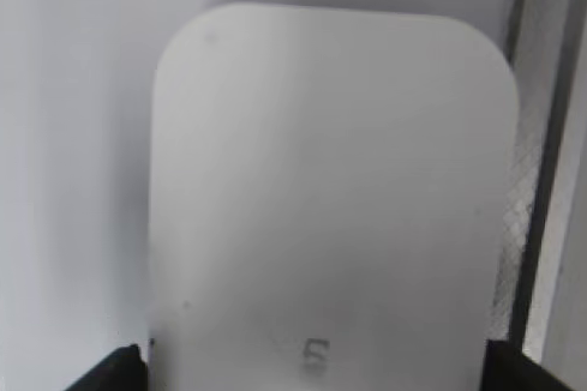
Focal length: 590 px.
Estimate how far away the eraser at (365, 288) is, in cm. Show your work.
Physical span ≈ 6.3 cm
Opposite edges: (151, 283), (493, 292)
Span in pixels = √((493 - 151)² + (292 - 283)²) = 342 px
Distance = focal length · physical span / span in pixels = 590 · 6.3 / 342 = 10.9 cm
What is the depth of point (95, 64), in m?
0.13
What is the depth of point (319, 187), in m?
0.10
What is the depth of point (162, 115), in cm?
10.5
